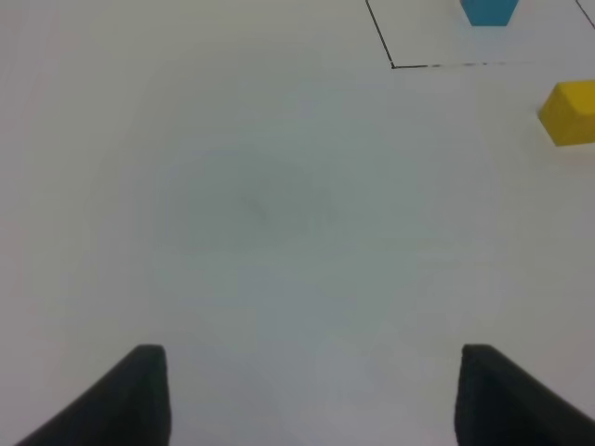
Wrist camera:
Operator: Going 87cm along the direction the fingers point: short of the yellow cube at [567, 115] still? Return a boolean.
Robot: False
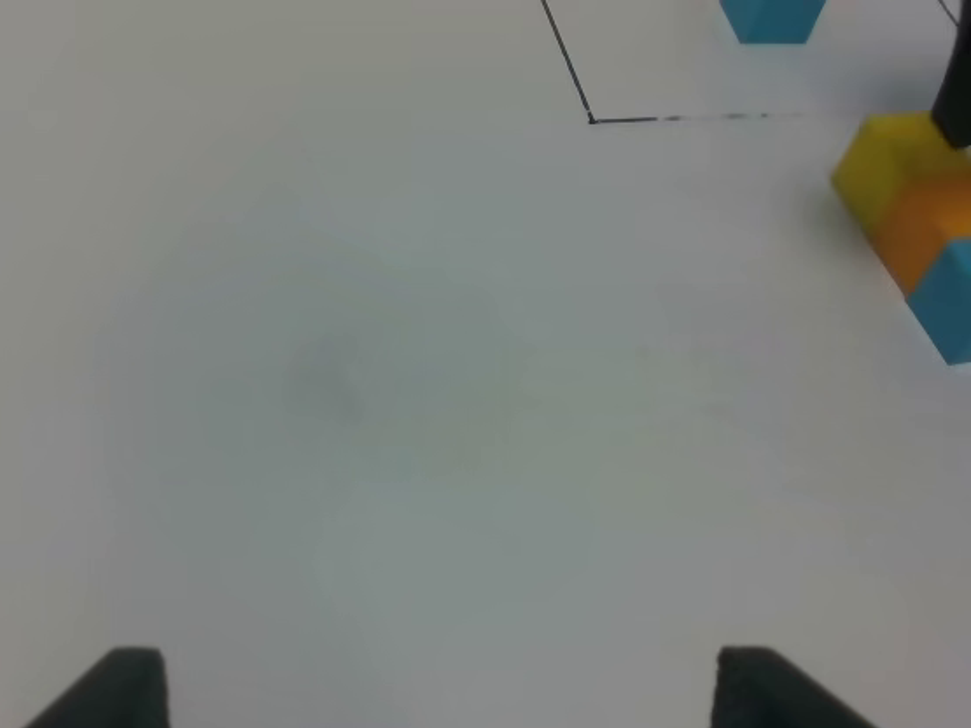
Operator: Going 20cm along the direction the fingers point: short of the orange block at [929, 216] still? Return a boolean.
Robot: True
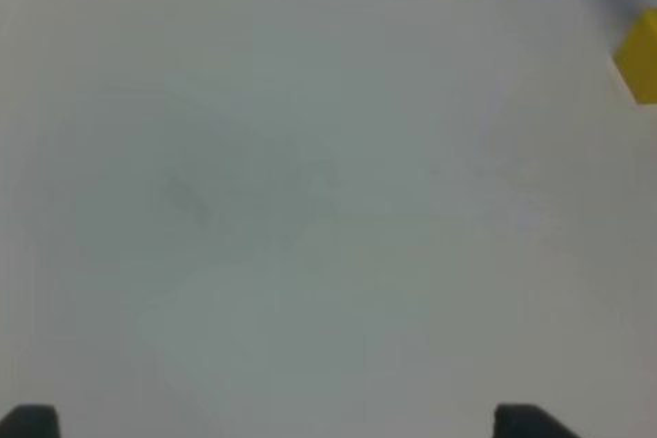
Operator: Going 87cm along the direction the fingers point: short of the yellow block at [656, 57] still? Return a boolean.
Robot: False
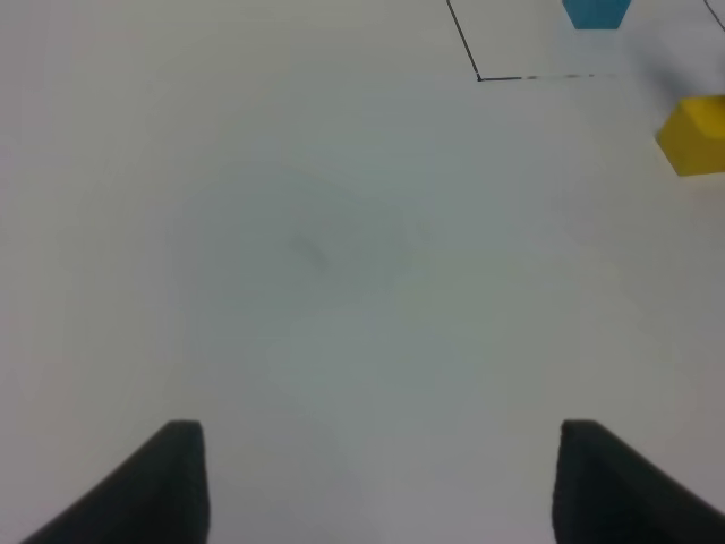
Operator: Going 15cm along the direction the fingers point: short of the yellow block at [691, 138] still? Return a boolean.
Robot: True
